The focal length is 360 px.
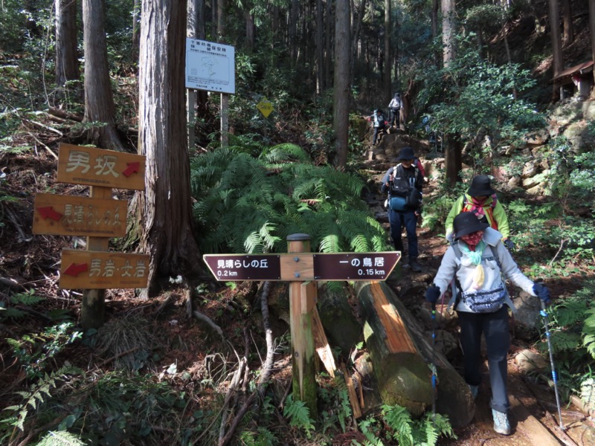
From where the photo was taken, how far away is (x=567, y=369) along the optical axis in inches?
160

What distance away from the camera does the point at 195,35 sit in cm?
930

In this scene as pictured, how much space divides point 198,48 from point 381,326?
22.4 feet

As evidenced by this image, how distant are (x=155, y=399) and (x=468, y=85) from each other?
26.4 feet

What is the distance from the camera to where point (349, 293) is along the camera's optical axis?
4.73 metres

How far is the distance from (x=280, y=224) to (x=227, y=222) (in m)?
0.73

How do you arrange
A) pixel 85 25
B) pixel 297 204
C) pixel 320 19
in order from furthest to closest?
pixel 320 19
pixel 85 25
pixel 297 204

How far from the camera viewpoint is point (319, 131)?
11375 millimetres

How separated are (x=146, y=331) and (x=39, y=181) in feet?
11.5

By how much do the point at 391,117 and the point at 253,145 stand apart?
34.8 ft

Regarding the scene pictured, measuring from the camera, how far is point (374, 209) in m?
9.20

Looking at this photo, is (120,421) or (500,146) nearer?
(120,421)

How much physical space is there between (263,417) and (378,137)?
1385cm

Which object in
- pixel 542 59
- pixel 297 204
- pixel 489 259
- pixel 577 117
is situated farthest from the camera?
pixel 542 59

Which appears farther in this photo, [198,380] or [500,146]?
[500,146]

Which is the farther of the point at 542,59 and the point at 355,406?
the point at 542,59

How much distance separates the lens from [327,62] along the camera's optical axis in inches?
901

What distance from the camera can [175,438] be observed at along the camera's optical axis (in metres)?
2.89

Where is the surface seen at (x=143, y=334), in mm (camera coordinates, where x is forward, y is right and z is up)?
(3719, -1601, -1159)

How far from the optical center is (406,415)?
2.95 m

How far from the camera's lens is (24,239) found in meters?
4.42

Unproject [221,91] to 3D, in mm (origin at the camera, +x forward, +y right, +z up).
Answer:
(7891, -1686, 2920)

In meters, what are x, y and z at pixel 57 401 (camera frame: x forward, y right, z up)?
(2.89, -1.94, -1.45)
